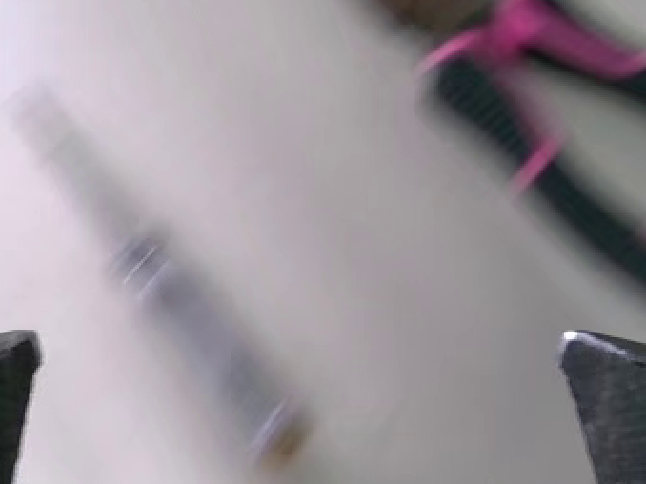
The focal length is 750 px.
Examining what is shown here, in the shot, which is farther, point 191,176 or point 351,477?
point 191,176

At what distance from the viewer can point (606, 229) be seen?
0.189 m

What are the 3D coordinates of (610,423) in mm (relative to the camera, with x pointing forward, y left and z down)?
(94, -35, 22)

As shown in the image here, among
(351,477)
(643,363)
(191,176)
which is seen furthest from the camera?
(191,176)

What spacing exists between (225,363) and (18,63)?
109 millimetres

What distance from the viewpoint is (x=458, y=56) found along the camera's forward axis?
199mm

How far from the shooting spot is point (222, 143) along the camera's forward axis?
20.4 cm

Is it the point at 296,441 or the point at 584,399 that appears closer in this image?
the point at 584,399

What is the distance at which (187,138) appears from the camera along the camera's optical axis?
204 mm

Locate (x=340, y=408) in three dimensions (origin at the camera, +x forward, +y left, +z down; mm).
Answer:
(176, -4, 39)

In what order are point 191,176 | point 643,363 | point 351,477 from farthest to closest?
point 191,176 → point 351,477 → point 643,363

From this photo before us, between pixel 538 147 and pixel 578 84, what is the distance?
0.109 ft

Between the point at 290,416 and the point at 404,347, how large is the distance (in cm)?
3.3

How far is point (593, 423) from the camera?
0.097 m

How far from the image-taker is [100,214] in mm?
193

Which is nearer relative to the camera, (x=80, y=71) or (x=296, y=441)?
(x=296, y=441)

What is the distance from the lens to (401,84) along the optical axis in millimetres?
217

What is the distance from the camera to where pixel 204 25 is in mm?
219

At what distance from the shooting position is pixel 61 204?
0.194 metres

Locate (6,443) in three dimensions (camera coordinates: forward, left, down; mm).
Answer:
(83, 37, 24)

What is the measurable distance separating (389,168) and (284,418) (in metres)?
0.074

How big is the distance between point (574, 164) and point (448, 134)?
0.109 feet
